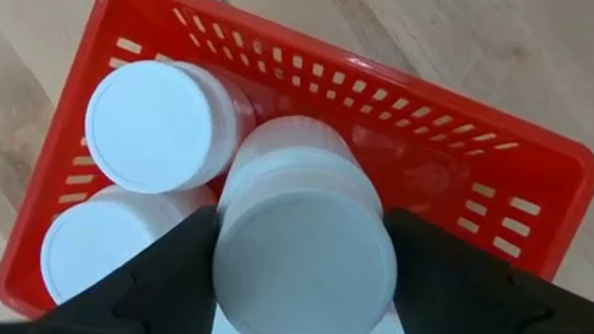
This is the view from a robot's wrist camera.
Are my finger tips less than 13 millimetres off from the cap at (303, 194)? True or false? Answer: False.
